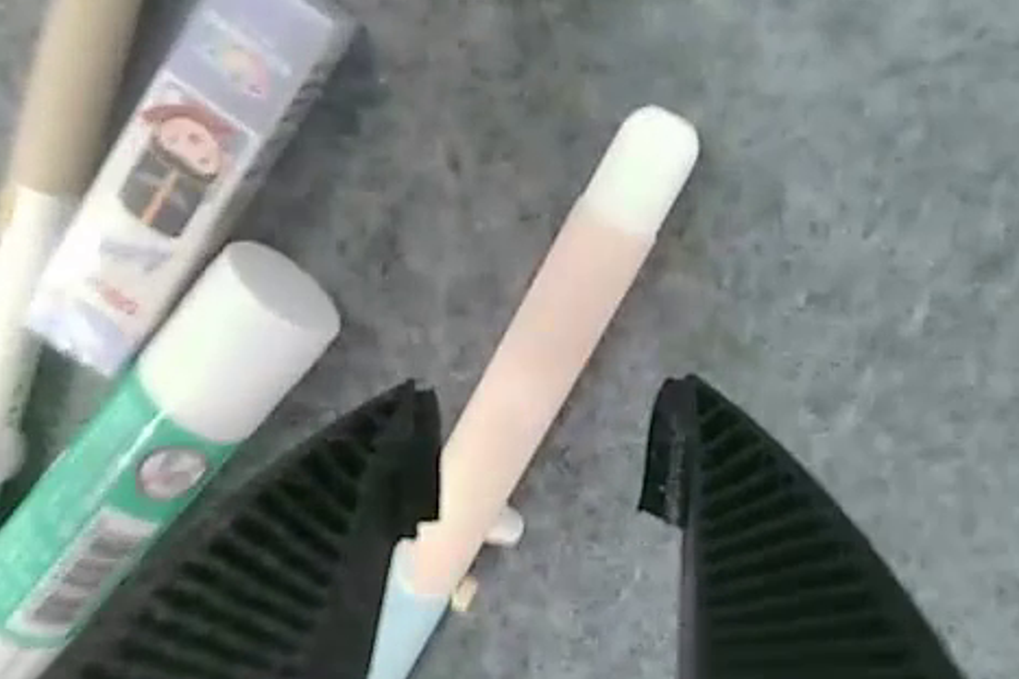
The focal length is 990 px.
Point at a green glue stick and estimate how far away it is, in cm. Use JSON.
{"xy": [254, 324], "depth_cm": 13.3}
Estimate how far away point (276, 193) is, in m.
0.14
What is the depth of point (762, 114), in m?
0.13
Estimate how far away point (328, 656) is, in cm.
9.4
